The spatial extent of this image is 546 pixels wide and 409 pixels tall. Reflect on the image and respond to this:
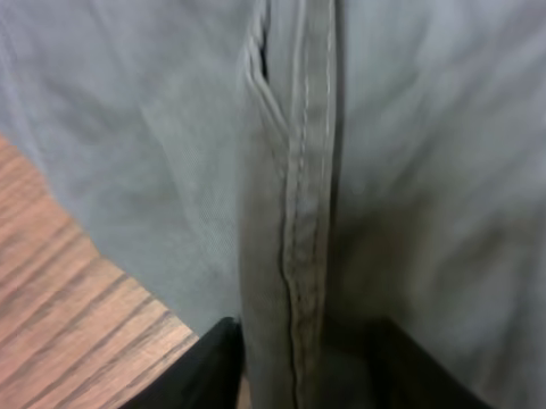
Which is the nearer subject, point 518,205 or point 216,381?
point 216,381

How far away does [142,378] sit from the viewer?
130 millimetres

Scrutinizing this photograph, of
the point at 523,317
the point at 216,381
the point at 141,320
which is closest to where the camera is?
the point at 216,381

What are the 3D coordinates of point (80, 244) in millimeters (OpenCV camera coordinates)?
(-69, 14, 138)

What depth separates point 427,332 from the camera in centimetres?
10.0

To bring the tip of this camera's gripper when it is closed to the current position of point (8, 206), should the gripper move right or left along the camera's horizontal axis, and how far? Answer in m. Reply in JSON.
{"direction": "left", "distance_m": 0.105}

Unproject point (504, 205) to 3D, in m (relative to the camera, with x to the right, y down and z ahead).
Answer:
(0.065, 0.000, 0.098)

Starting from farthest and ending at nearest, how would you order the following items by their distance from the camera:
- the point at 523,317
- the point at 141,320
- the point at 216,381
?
1. the point at 141,320
2. the point at 523,317
3. the point at 216,381

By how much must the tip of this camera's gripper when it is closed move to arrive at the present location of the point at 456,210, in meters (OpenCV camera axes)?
(0.044, -0.033, 0.006)

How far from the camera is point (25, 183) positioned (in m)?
0.143

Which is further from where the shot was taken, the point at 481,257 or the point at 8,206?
the point at 8,206

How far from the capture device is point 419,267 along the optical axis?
10.1 centimetres

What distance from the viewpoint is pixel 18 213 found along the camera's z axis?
142 millimetres

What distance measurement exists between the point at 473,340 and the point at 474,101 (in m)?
0.067

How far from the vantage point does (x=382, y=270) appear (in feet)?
0.336

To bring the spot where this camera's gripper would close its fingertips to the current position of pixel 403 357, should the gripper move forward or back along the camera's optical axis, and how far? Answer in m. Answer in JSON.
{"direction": "back", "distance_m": 0.026}

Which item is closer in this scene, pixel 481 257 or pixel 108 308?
pixel 481 257

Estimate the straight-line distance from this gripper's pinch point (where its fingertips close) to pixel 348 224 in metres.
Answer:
0.033

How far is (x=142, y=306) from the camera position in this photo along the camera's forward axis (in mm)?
132

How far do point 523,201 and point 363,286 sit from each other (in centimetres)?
5.1

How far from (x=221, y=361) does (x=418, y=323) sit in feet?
0.185

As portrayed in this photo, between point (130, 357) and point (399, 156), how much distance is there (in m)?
0.112

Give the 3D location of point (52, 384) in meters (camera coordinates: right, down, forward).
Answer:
(-0.076, 0.063, 0.135)

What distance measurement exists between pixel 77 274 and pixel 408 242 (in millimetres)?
114

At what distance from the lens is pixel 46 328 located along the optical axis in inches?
5.39

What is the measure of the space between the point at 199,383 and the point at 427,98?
9.1cm

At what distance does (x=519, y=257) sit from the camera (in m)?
0.097
